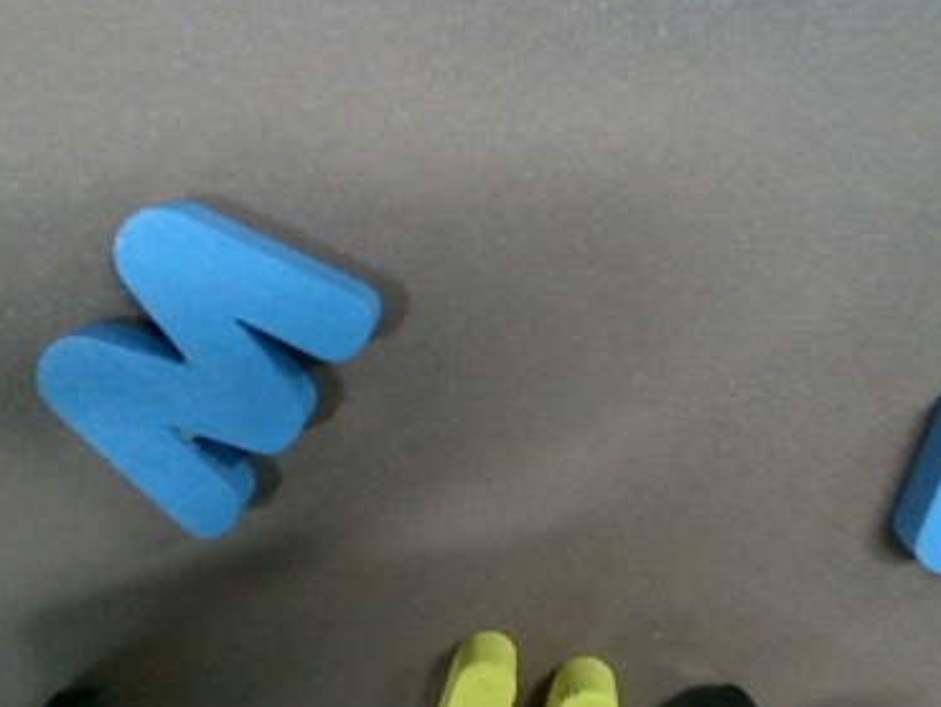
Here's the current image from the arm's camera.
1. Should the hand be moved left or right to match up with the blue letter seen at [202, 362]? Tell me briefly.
The blue letter seen at [202, 362] is positioned to the gripper's left.
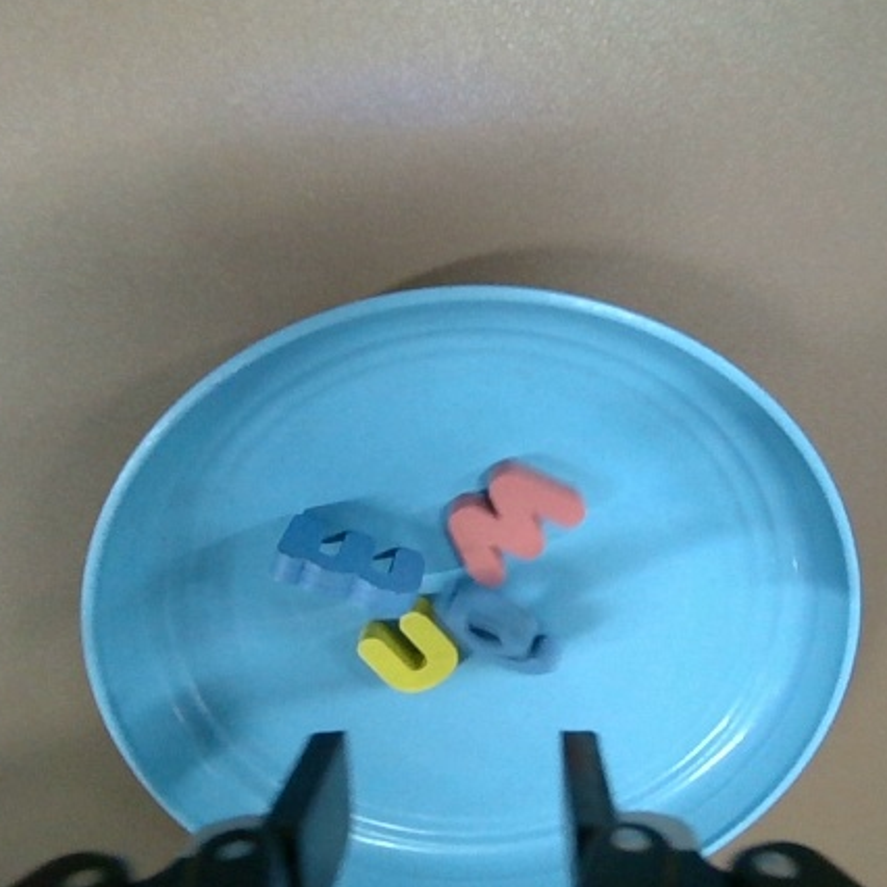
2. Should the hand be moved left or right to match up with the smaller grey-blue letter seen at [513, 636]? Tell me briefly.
The smaller grey-blue letter seen at [513, 636] is positioned to the gripper's right.
